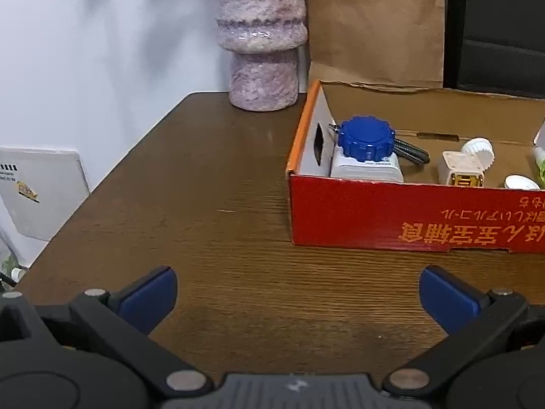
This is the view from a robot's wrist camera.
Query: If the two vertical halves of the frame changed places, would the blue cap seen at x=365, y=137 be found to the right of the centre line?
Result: no
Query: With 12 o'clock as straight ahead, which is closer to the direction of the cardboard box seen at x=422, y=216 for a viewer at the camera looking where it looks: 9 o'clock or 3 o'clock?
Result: 3 o'clock
